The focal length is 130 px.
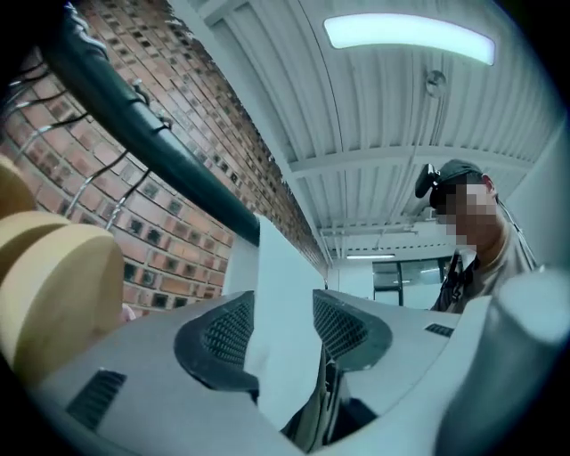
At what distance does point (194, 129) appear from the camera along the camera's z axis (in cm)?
43.0

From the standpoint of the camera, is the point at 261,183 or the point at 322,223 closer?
the point at 261,183

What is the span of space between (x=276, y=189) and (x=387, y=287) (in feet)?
14.808

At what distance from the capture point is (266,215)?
941 millimetres

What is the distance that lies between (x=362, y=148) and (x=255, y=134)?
1.178 m

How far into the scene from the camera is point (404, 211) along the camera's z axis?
6.551 ft

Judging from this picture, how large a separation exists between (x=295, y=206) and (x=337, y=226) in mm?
1624

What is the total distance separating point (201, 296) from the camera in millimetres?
450

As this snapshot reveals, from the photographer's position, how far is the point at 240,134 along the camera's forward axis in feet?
2.299

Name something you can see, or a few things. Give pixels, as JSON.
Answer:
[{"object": "ceiling", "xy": [400, 116]}]

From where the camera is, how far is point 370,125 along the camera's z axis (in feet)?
3.295

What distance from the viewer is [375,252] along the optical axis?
370.6 centimetres

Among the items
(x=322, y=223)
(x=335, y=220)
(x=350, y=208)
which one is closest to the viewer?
(x=350, y=208)

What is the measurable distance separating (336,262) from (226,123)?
14.074 feet

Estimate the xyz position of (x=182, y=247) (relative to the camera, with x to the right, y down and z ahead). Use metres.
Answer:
(-0.351, 0.071, 0.406)

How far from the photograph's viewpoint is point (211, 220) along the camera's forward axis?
531 mm

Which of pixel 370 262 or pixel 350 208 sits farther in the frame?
pixel 370 262

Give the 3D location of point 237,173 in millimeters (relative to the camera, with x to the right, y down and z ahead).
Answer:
(-244, -291, 680)
